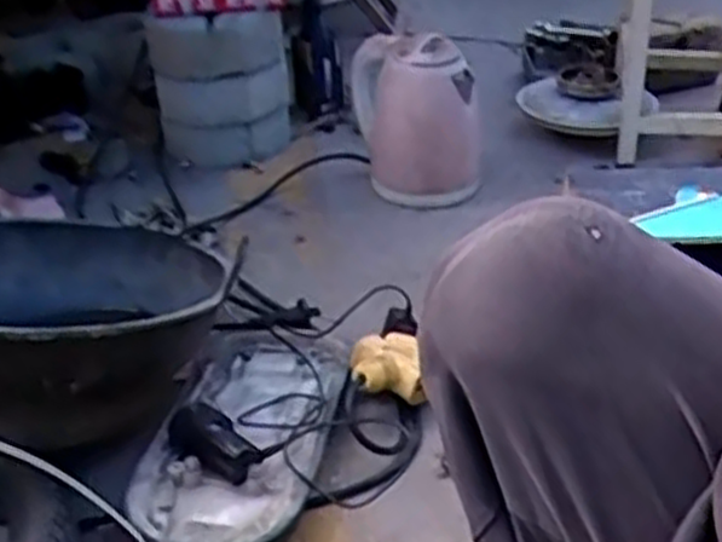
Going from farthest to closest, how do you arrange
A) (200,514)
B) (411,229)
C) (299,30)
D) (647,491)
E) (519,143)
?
(299,30) → (519,143) → (411,229) → (200,514) → (647,491)

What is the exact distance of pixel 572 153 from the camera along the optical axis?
56.76 inches

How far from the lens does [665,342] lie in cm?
37.4

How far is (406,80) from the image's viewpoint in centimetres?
126.5

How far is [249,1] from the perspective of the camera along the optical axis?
146.5cm

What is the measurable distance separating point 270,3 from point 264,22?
0.048 metres

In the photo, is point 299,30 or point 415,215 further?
point 299,30

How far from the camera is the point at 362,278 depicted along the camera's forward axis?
45.38 inches

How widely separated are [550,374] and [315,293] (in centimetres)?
73.5

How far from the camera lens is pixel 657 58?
4.859 feet

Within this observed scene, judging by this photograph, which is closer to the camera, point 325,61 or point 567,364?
point 567,364

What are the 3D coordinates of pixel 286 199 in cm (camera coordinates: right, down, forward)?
(-10.7, -10.3, 135.2)

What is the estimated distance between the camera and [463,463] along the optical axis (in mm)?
414

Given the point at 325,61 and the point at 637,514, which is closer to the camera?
the point at 637,514

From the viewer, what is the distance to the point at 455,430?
0.412 metres

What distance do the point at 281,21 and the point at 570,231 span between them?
1.271 meters

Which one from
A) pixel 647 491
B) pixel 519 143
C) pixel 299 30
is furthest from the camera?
pixel 299 30

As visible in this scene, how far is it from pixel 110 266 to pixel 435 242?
1.397 feet

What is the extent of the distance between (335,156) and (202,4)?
12.40 inches

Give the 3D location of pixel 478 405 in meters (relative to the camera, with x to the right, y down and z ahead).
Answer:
(0.049, 0.056, 0.393)

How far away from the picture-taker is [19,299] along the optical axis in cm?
102.6

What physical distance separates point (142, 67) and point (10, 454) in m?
1.070

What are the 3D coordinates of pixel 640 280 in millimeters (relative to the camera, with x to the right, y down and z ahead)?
(115, 4, 385)
